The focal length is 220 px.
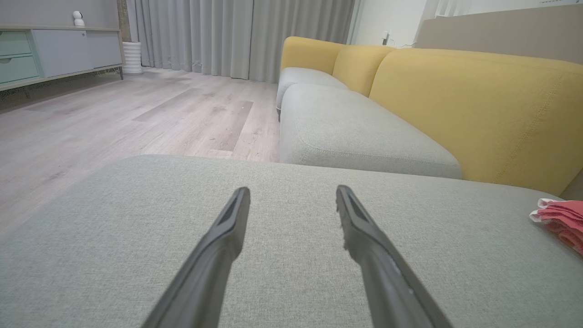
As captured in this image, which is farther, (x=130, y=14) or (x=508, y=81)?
(x=130, y=14)

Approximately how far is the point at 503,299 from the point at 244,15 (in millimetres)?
3781

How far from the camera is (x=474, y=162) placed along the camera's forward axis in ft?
2.34

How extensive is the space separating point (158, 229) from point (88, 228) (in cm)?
8.0

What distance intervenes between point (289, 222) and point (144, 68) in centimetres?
390.3

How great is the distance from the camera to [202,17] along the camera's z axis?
3.03 metres

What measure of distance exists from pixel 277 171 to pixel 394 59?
131.6cm

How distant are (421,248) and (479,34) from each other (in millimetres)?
1398

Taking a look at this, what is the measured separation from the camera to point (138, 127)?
54.21 inches

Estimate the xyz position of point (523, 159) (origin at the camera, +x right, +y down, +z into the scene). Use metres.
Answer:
(0.668, -0.043, 0.611)

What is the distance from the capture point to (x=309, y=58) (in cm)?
260.7

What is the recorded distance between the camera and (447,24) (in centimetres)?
132.6

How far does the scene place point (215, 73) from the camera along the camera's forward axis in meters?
3.39

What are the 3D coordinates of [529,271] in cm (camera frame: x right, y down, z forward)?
(29.8, 12.2, 26.1)

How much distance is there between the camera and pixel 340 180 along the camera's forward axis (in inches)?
16.17

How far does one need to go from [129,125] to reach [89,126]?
0.21 metres

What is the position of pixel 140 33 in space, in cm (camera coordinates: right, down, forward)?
(-215.1, -200.3, 306.9)

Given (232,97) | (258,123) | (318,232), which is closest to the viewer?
(318,232)

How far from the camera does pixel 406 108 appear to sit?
1.12m

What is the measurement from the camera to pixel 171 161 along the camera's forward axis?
0.41 meters

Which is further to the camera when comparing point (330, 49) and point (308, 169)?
point (330, 49)

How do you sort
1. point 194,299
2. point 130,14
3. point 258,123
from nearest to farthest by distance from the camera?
point 194,299, point 258,123, point 130,14
